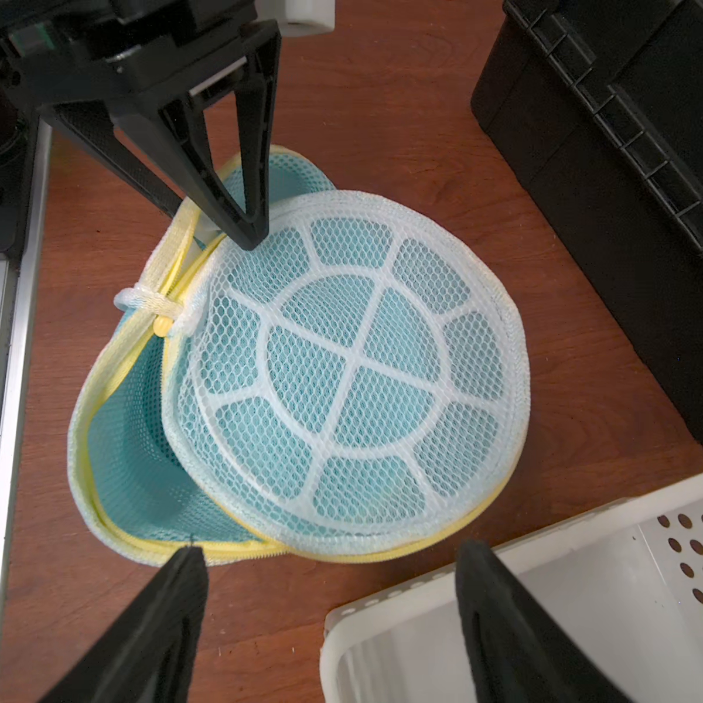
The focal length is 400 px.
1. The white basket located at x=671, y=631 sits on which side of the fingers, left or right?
right
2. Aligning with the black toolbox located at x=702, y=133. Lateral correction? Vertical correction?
23.1 centimetres to the right, 8.8 centimetres up
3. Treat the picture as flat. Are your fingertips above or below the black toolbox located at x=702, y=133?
below
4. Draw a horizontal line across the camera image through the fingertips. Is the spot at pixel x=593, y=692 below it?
yes
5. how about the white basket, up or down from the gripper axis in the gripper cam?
down
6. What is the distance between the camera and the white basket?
26.8 centimetres
